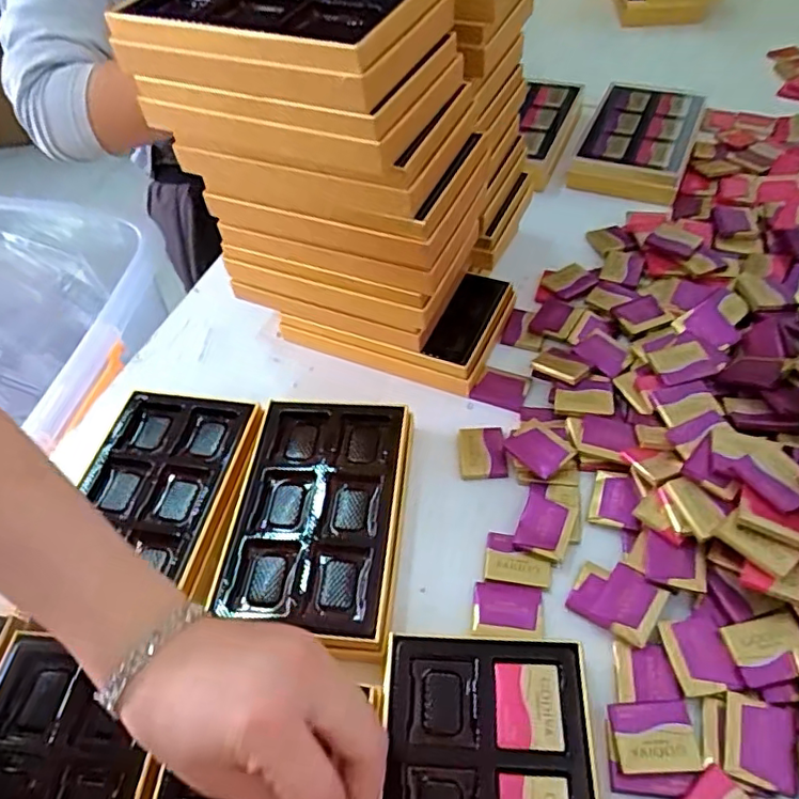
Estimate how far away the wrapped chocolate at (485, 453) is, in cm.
42.7
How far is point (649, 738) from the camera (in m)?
0.306
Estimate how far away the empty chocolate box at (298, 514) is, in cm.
39.1
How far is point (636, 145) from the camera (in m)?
0.609
